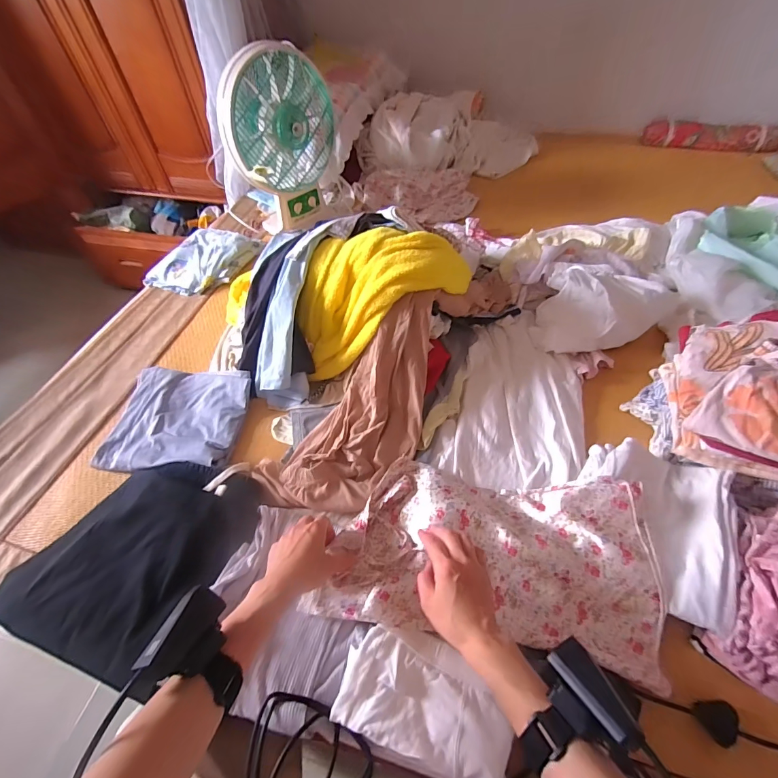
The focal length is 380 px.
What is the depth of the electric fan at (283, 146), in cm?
95.7
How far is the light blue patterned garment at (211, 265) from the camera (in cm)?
98.5
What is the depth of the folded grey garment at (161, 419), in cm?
67.7
